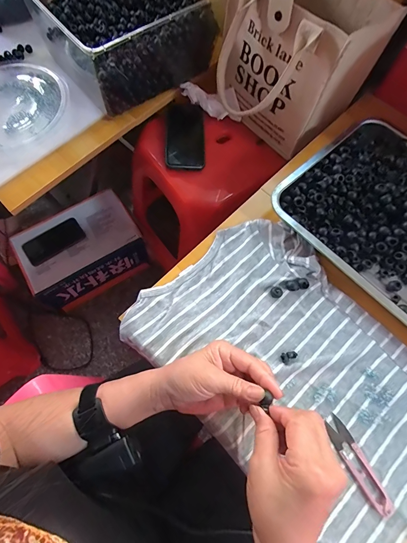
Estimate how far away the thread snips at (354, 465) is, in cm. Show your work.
Edges: (329, 415), (388, 516)
Physical span ≈ 13.3 cm
Span in the image = sqrt((388 - 329)^2 + (516 - 415)^2) = 117 px
Focal length ≈ 300 px
Depth = focal length * physical span / span in the image = 300 * 13.3 / 117 = 34.1 cm
